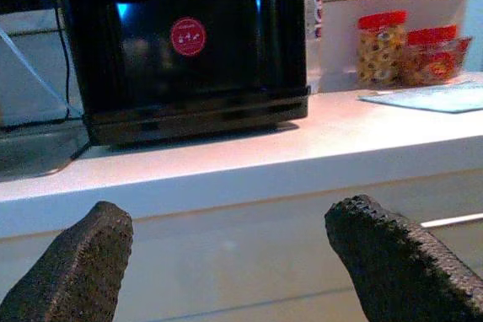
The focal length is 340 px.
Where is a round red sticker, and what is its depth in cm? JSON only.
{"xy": [186, 35], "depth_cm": 43.2}
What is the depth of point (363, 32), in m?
0.735
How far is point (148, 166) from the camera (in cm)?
34.2
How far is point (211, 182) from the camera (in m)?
0.301
